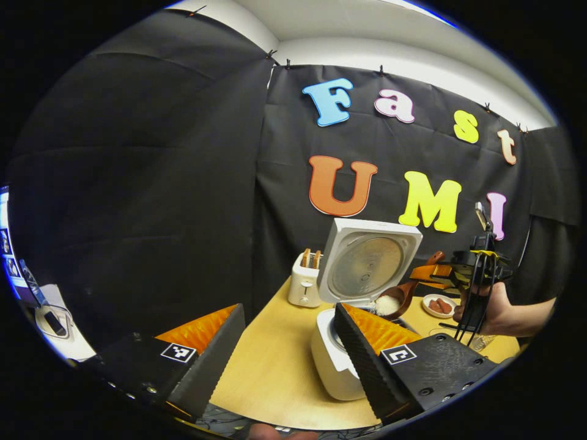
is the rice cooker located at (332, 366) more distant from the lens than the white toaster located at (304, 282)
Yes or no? no
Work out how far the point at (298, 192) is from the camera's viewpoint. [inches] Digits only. 33.7
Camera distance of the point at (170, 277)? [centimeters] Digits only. 56.6
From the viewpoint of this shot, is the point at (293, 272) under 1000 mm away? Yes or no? yes
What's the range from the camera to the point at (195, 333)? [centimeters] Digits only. 8.7
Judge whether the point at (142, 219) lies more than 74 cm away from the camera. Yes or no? no
